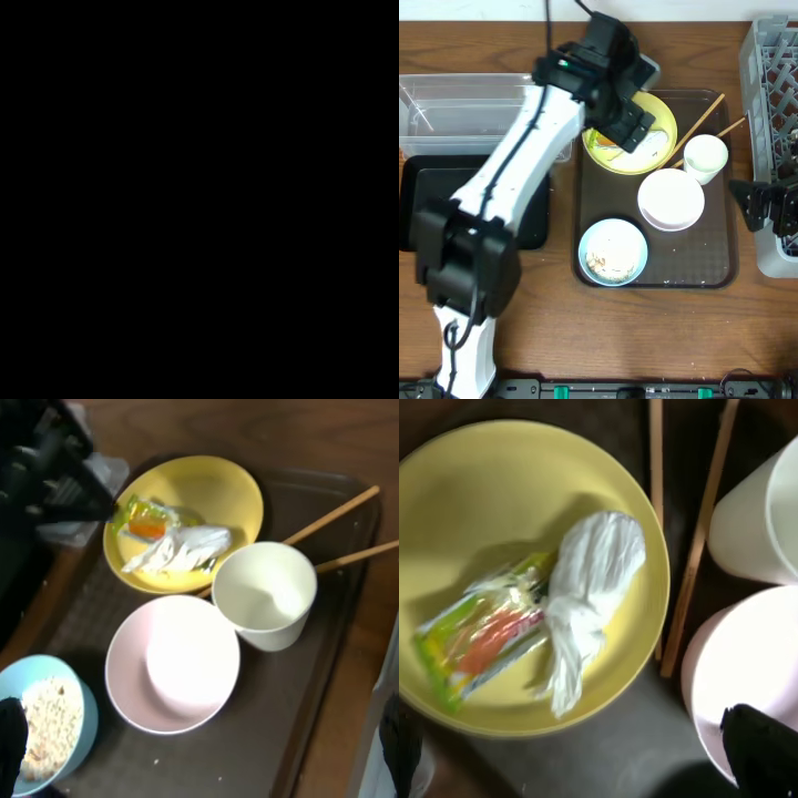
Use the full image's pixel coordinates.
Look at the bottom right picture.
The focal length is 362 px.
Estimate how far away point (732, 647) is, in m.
0.233
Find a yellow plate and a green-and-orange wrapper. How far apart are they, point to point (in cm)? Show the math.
Yellow plate: at (460, 514), depth ≈ 22.5 cm
Green-and-orange wrapper: at (482, 634), depth ≈ 20.9 cm
Gap across the image ≈ 7.5 cm
Depth gap = 22.5 − 20.9 = 1.6 cm
Total distance = √(gap across the image² + depth gap²) = √(7.5² + 1.6²) = 7.7 cm
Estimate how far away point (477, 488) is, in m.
0.225
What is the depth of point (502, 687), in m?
0.227
